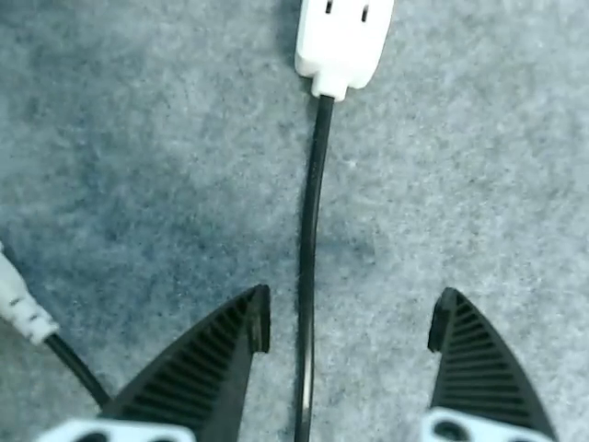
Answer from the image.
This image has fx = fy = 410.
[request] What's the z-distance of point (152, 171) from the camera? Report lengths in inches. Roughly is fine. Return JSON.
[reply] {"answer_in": 6}
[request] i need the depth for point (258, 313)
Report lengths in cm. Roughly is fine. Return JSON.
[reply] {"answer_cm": 11}
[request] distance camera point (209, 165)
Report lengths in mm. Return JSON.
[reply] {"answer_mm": 147}
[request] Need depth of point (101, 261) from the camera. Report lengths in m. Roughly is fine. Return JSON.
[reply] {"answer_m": 0.14}
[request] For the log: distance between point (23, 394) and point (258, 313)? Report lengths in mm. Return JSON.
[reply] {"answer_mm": 92}
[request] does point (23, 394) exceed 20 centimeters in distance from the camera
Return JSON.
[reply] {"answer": false}
